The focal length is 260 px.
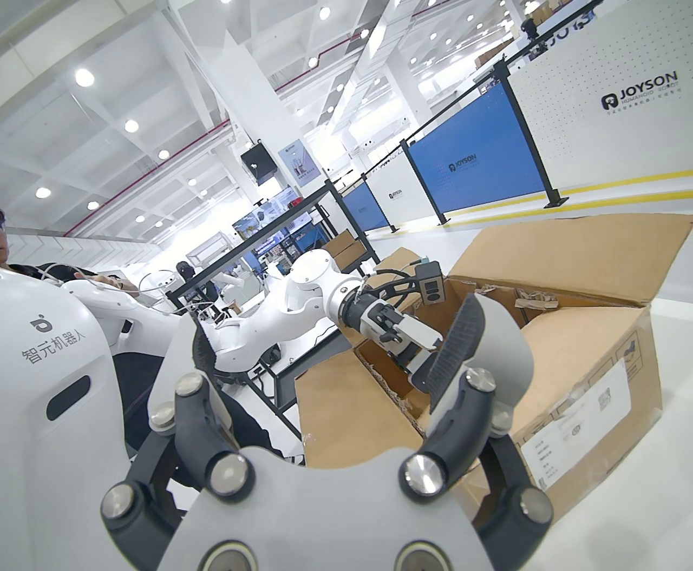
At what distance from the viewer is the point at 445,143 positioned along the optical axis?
8.400 ft

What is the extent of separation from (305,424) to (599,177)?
2512 mm

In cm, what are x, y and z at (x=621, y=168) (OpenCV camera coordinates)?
(185.2, -78.9, 156.7)

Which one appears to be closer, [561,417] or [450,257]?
[561,417]

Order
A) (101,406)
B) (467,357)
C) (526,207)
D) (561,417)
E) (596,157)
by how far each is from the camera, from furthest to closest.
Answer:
(526,207)
(596,157)
(101,406)
(561,417)
(467,357)

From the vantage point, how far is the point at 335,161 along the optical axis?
574.2cm

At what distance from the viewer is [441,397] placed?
0.262ft

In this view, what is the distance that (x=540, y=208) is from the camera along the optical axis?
7.002ft

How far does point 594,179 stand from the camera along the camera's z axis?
1751 millimetres

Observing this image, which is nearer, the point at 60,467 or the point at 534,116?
the point at 60,467

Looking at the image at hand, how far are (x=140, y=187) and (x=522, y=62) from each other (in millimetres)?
5720

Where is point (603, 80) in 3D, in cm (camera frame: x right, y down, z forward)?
(152.2, -120.2, 132.4)

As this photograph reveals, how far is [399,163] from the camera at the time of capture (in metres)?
3.306

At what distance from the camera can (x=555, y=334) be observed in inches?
10.51

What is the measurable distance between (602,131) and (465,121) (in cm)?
103.0

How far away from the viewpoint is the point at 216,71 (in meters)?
3.362

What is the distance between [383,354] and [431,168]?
301.8 centimetres

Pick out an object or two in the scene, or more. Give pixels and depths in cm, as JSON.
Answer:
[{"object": "box", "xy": [568, 378], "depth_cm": 22.5}]
